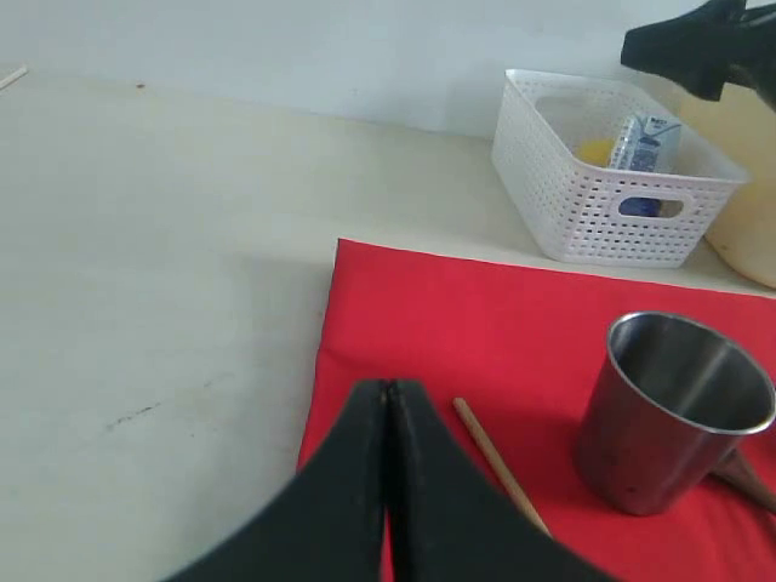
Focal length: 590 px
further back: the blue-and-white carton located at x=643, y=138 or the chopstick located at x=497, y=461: blue-and-white carton
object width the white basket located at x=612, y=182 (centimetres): 22.2
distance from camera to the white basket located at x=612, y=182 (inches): 17.3
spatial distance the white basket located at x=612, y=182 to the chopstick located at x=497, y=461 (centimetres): 23.4
